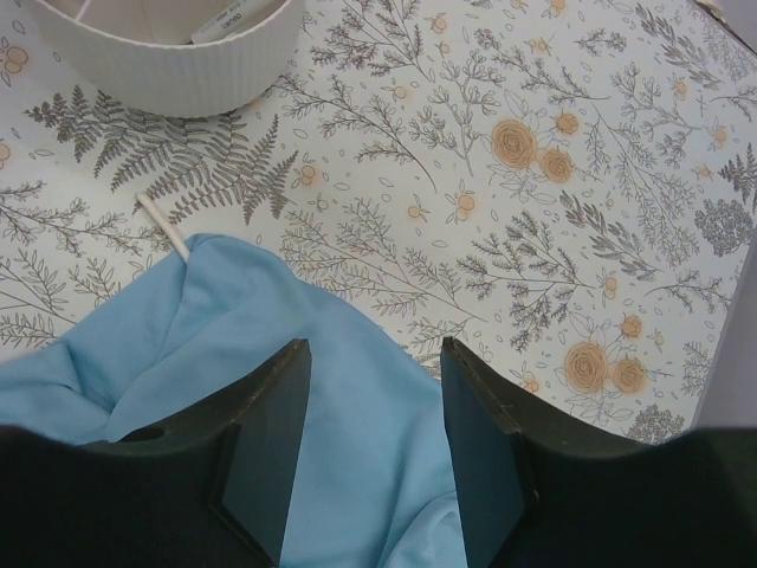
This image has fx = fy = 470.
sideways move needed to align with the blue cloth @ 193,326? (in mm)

108 left

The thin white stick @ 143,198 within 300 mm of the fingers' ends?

yep

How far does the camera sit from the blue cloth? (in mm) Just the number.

272

